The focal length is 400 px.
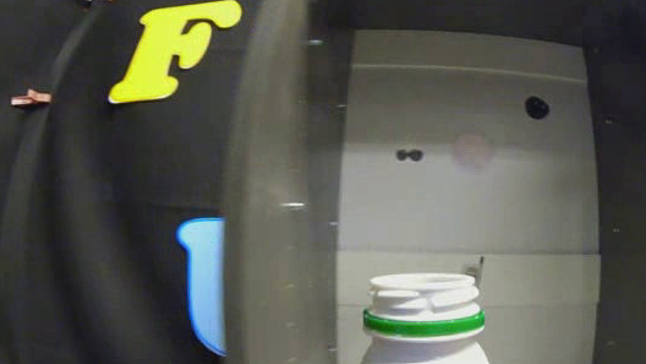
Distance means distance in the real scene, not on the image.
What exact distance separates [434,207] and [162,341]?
0.595m

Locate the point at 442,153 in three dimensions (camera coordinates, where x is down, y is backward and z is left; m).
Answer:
(-0.046, -0.512, -0.159)

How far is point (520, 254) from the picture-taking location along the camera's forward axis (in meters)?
0.457

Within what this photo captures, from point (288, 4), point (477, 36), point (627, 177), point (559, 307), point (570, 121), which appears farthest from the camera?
point (477, 36)

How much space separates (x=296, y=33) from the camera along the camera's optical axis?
290 millimetres

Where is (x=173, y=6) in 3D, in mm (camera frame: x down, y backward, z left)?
(-526, -889, 423)

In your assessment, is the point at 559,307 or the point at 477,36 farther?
the point at 477,36

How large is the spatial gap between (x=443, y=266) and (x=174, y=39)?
0.832 metres

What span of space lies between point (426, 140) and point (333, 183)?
0.153m

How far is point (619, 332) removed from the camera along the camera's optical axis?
34.0 centimetres

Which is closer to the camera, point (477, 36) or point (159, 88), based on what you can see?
point (477, 36)

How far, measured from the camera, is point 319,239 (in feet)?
1.308

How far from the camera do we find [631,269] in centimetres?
33.8

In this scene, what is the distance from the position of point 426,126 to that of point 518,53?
21.3cm

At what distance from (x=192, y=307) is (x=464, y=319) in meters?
0.689

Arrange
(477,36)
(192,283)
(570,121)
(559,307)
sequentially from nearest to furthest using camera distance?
(559,307), (570,121), (477,36), (192,283)

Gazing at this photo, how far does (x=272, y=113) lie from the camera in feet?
0.848

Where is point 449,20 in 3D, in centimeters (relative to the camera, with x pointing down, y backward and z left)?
(-27.7, -51.4, -16.8)

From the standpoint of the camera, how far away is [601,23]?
0.410 metres

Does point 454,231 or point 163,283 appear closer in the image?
point 454,231

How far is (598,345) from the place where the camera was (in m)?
0.385

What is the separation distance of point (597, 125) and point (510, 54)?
7.24 inches

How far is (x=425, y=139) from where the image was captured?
522 mm
